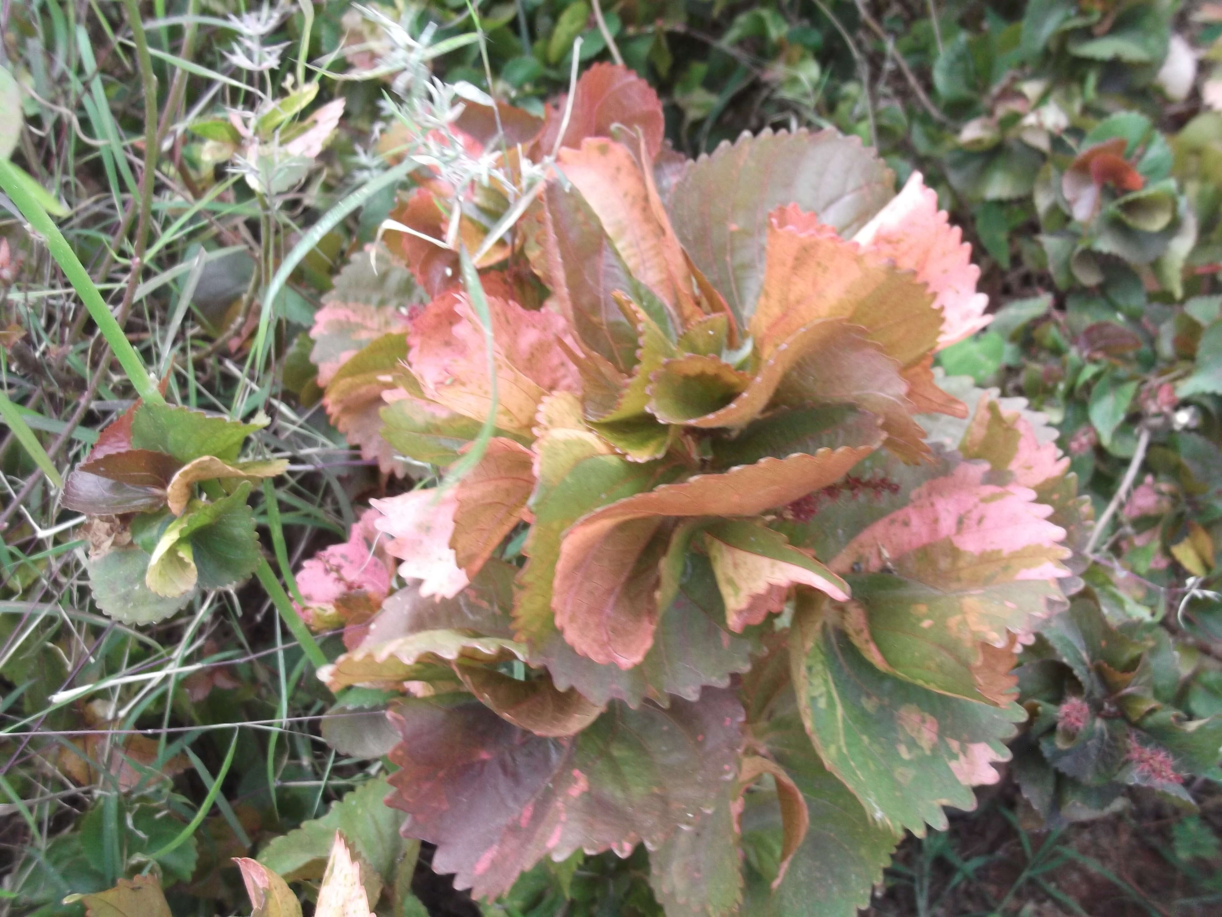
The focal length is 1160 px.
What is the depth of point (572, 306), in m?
0.403
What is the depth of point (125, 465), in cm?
43.0
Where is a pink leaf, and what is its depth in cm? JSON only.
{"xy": [960, 533], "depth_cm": 40.5}
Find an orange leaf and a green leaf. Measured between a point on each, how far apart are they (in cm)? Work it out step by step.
Orange leaf: at (634, 525), depth ≈ 37.0 cm
Green leaf: at (556, 782), depth ≈ 39.6 cm
Offset across the image ≈ 9.3 cm
Depth offset = 39.6 - 37.0 = 2.6 cm
Distance = √(offset across the image² + depth offset²) = √(9.3² + 2.6²) = 9.7 cm
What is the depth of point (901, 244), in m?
0.413
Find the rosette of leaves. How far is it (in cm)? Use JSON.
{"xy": [168, 508], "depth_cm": 44.3}
